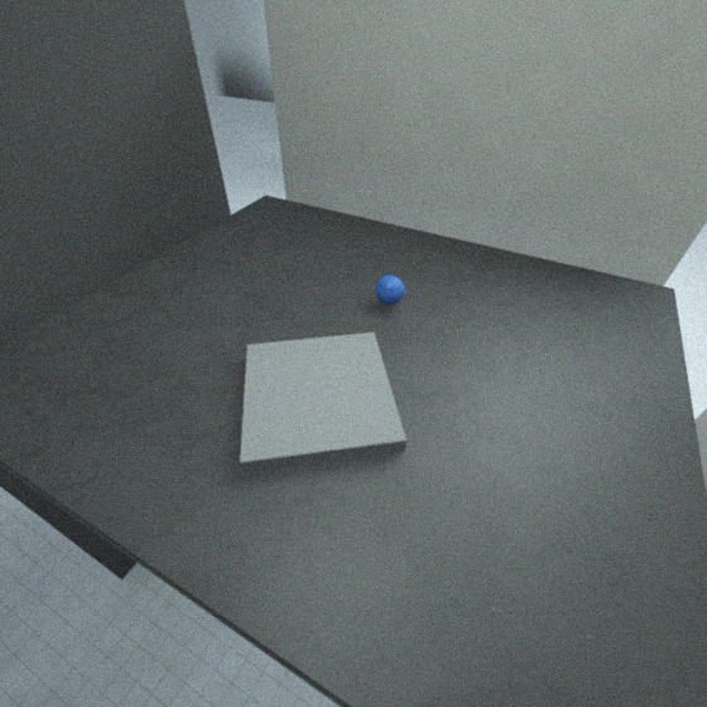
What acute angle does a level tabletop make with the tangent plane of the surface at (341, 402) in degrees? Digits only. 0
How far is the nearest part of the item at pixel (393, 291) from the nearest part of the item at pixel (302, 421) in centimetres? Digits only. 7.1
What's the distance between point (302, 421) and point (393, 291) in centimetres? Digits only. 22.7
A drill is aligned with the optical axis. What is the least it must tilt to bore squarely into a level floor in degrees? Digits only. 46
